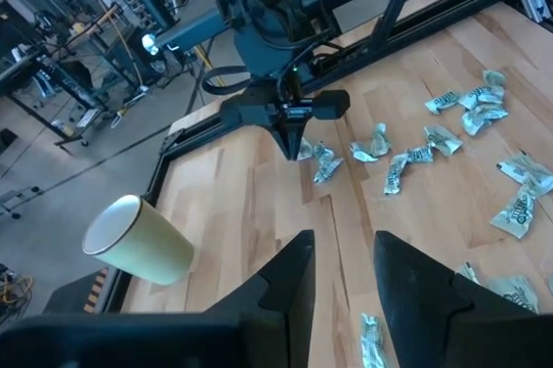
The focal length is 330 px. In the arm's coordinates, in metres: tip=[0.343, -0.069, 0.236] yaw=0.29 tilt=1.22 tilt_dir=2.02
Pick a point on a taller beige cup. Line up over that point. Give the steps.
Taller beige cup: pixel (133, 239)
Where the gripper would land: below the image
Offset right in the image ~ -0.317 m
Offset up in the image ~ 0.198 m
Image right, in the arm's axes = (cos(yaw), sin(yaw)) = (cos(0.29), sin(0.29)) = (0.958, 0.286)
Image up, in the arm's axes = (-sin(yaw), cos(yaw)) = (-0.286, 0.958)
Move = offset right * image right + offset up * image up = -0.317 * (0.958, 0.286) + 0.198 * (-0.286, 0.958) = (-0.360, 0.099) m
Target = tip + move = (0.343, -0.069) + (-0.360, 0.099) = (-0.017, 0.030) m
Length of the move = sqrt((-0.360)**2 + 0.099**2) = 0.373 m
Lined up to begin with (within 0.02 m)? 0.373 >= 0.02, so no
